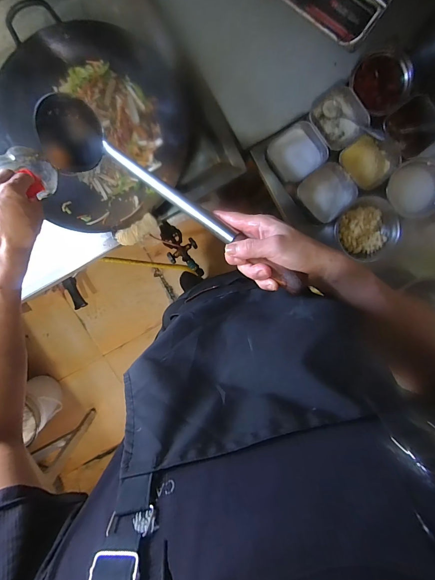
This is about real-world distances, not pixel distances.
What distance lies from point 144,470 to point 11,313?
28.3 centimetres

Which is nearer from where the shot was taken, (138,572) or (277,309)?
(138,572)

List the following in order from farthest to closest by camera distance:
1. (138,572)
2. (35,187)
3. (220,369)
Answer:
(35,187) > (220,369) > (138,572)

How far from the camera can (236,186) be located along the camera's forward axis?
1.213 metres

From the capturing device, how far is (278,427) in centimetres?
24.6

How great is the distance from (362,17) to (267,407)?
755mm

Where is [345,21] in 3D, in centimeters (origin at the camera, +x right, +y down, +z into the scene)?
(26.3, -55.2, 59.2)

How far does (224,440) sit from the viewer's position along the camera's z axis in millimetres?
253

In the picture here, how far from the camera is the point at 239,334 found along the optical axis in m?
0.377

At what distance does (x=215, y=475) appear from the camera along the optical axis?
22.8 cm

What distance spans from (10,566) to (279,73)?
0.868m

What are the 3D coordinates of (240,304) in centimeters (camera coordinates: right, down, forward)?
(3.3, 2.1, 43.2)

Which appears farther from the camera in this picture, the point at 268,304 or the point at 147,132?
the point at 147,132

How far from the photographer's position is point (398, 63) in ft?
2.044

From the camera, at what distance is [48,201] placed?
62.4 centimetres

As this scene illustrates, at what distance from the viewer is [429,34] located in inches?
23.82

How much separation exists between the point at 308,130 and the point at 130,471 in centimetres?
69.3

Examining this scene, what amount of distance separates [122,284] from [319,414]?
1.499 m

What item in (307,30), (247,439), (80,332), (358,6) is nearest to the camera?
(247,439)

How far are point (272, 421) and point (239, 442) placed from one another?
0.033m

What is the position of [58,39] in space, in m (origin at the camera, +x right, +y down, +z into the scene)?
(-0.312, -0.491, 0.548)

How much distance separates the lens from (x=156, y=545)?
0.198 metres

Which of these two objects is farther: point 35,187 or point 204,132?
point 204,132
